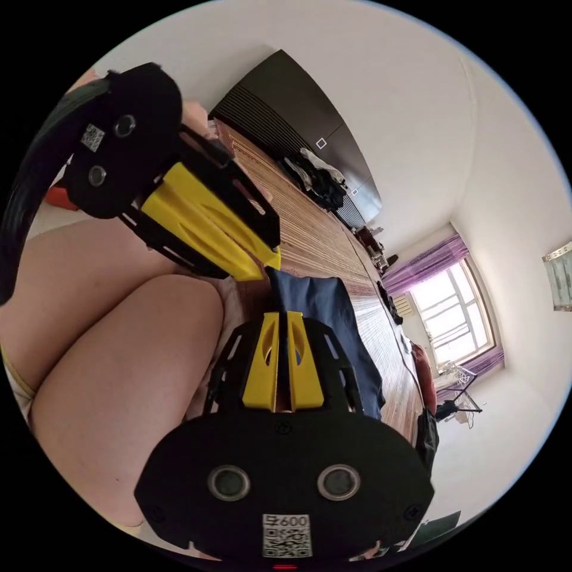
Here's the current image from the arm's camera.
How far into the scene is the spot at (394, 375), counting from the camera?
About 66.7 centimetres.
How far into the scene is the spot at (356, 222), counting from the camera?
About 206.2 centimetres.
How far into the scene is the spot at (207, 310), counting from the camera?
About 19.8 centimetres.
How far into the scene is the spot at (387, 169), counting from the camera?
About 140.1 centimetres.
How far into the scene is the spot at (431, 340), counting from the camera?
About 307.7 centimetres.
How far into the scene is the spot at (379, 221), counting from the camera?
About 232.5 centimetres.
